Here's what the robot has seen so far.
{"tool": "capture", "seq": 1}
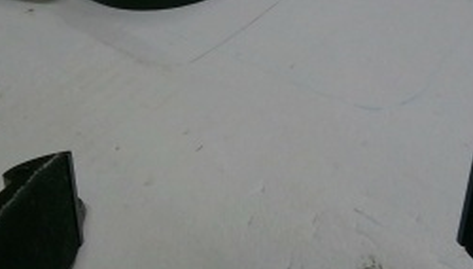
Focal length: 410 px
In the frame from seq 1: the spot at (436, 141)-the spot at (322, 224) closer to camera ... The spot at (322, 224)
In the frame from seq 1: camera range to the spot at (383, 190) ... 0.19 m
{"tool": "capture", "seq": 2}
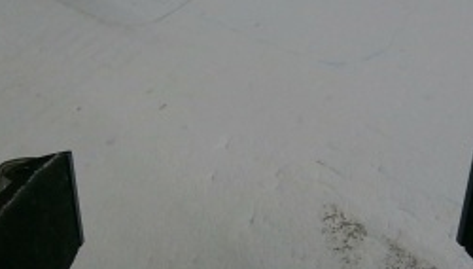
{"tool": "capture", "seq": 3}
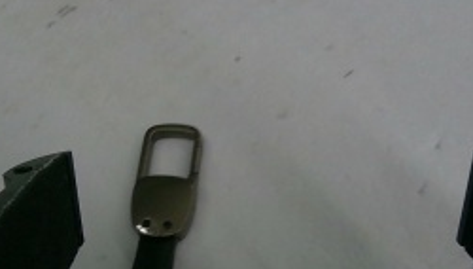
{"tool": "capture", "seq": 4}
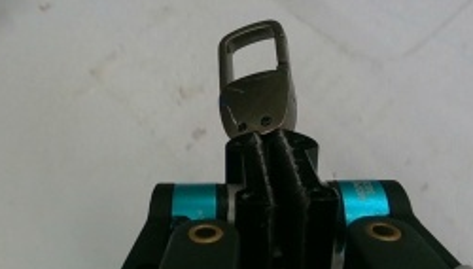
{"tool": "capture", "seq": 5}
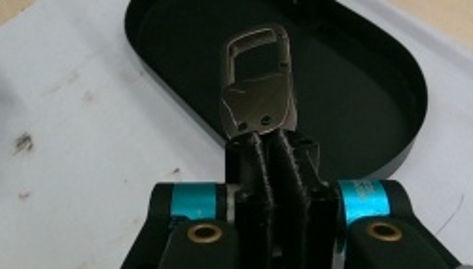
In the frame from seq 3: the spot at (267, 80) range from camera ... 0.16 m
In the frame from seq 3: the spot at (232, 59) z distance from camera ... 0.17 m
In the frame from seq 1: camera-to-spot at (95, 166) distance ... 0.21 m
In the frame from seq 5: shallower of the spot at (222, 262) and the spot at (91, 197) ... The spot at (222, 262)
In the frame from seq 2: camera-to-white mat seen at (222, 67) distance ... 0.23 m
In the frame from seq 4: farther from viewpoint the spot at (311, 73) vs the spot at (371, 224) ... The spot at (311, 73)
